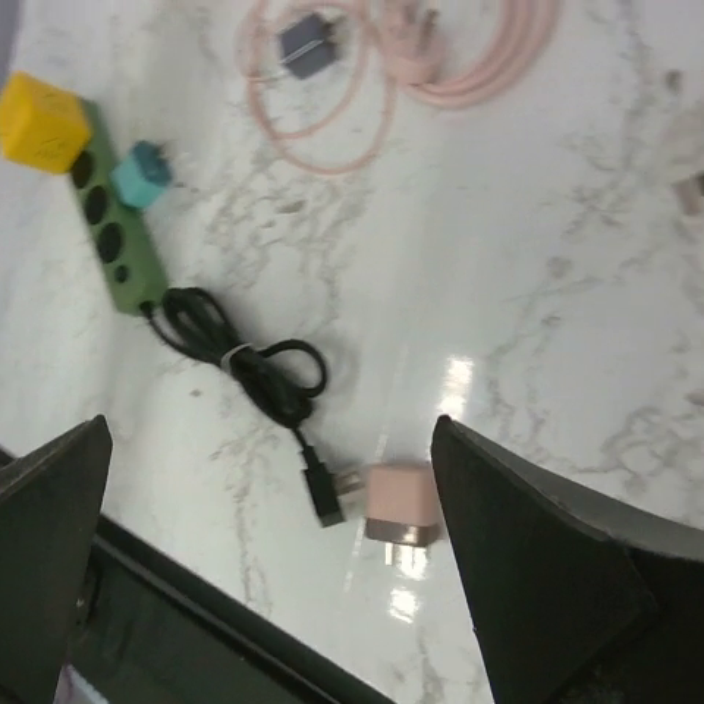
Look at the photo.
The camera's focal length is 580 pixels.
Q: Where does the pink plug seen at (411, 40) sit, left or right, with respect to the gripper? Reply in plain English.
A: Should be right.
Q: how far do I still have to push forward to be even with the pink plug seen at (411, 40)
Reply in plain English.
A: The pink plug seen at (411, 40) is 11.5 inches ahead.
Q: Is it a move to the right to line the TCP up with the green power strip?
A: no
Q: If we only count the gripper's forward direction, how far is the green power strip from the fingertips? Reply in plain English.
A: Still 11.5 inches.
